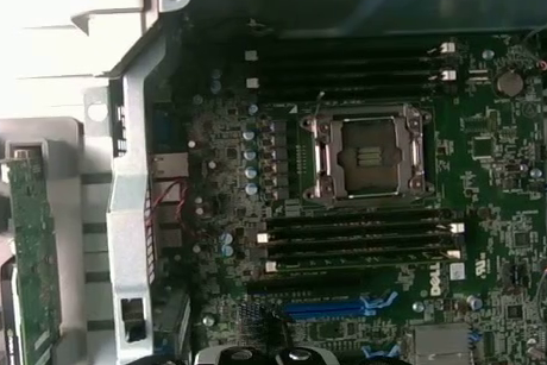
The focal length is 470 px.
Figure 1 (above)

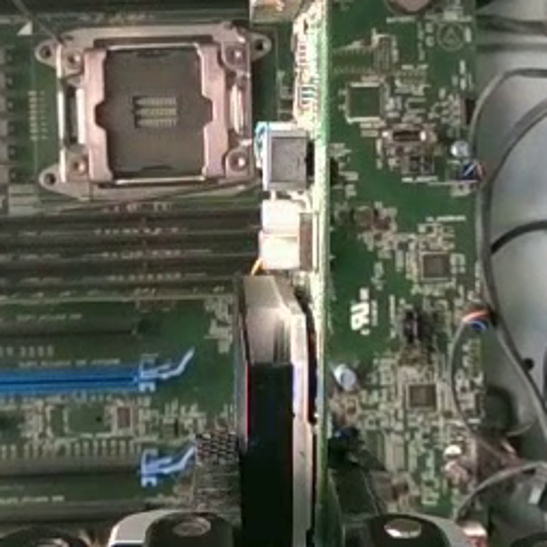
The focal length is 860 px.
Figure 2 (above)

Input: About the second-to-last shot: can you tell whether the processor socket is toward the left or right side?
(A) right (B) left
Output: (A)
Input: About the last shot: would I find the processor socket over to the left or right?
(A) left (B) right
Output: (A)
